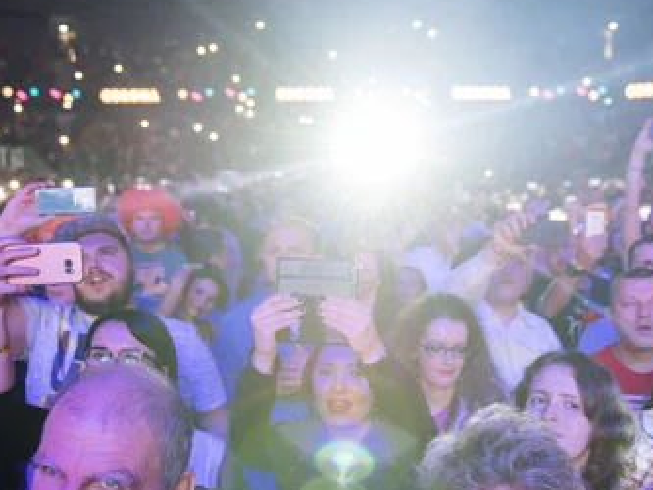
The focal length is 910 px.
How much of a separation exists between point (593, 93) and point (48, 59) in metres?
16.8

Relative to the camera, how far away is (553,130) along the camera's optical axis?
33303mm

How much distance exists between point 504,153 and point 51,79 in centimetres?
1563

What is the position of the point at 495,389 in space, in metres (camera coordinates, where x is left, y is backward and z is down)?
(-0.68, -3.59, 0.58)

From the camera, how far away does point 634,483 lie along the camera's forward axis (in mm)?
2661

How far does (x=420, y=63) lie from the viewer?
3089 cm

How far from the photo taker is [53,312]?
3.76 m

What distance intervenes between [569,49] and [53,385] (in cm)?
3034

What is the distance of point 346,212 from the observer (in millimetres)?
6706

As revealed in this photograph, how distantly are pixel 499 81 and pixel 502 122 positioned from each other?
12.1 ft

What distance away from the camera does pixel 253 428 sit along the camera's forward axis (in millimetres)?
3215

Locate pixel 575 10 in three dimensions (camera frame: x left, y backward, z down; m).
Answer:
(-8.70, -31.96, -8.16)

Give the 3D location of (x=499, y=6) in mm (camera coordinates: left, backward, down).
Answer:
(-6045, -32121, -8305)

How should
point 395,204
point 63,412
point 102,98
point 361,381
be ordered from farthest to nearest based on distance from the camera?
point 102,98
point 395,204
point 361,381
point 63,412

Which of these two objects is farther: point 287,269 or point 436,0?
point 436,0

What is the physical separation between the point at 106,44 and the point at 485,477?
3052 centimetres

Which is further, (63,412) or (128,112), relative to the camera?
(128,112)

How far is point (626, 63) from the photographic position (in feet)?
96.6

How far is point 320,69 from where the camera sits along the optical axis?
2879 centimetres

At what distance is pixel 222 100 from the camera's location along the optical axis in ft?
89.5

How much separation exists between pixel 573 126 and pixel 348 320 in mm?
31510

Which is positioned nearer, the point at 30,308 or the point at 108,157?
the point at 30,308

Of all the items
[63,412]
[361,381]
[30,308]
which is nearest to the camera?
[63,412]
